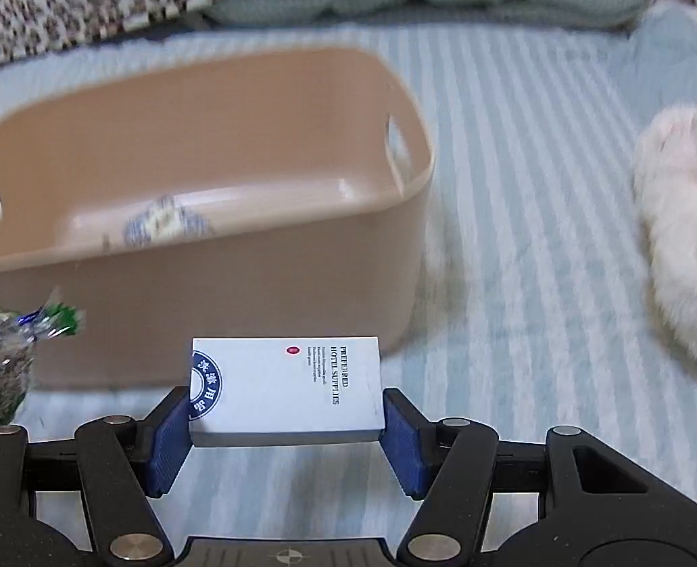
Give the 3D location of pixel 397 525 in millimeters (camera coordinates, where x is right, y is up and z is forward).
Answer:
(25, -112, 216)

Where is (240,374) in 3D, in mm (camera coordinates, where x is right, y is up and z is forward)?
(-28, -24, 129)

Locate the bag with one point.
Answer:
(10,373)

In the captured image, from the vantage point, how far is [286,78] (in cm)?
33.6

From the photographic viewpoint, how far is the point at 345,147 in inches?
14.49

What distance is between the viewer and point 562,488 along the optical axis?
7.2 centimetres

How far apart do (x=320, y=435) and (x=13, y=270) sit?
0.503 feet

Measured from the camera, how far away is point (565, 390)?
25.5cm

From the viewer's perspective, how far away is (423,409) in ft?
0.839

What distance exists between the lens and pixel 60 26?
605 mm

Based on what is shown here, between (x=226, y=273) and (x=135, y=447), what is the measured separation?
4.63 inches

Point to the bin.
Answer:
[170,323]

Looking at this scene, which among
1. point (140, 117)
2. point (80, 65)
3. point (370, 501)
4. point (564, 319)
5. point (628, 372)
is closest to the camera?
point (370, 501)

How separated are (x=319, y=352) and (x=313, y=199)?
0.257m

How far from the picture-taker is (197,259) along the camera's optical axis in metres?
0.193

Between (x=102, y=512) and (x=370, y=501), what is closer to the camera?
(x=102, y=512)

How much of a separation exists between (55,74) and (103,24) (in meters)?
0.103

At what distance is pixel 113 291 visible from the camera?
0.199 meters

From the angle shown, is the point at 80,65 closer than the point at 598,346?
No
